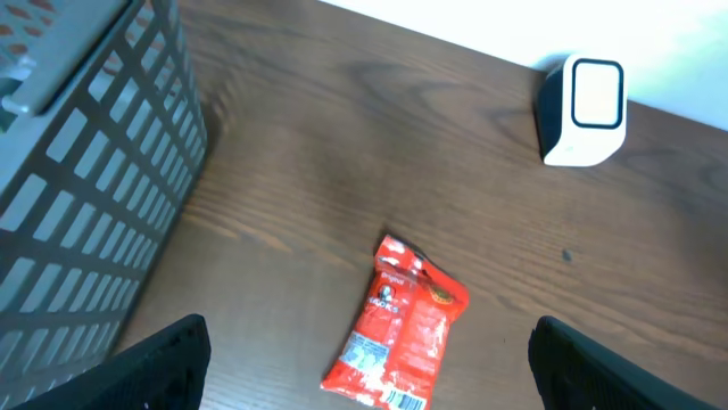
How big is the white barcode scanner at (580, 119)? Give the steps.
Real size ≈ 13.9 cm
Opposite edges: (580, 56), (580, 165)
Size in pixels = 165 - 56 = 109 px
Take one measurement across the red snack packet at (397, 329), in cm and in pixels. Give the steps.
Real size ≈ 9.3 cm
Opposite edges: (360, 314), (444, 349)
Size in pixels = sqrt((444 - 360)^2 + (349 - 314)^2) = 91 px
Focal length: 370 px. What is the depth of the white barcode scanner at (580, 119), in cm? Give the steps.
Depth = focal length * real size / size in pixels = 370 * 13.9 / 109 = 47.2 cm
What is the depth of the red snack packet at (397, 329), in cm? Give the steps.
Depth = focal length * real size / size in pixels = 370 * 9.3 / 91 = 37.8 cm
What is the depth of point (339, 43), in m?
0.507
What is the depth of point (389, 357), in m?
0.362
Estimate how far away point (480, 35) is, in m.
0.516
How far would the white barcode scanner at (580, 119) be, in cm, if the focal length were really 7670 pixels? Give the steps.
Depth = focal length * real size / size in pixels = 7670 * 13.9 / 109 = 978.1 cm
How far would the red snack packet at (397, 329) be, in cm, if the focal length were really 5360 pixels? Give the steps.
Depth = focal length * real size / size in pixels = 5360 * 9.3 / 91 = 547.8 cm
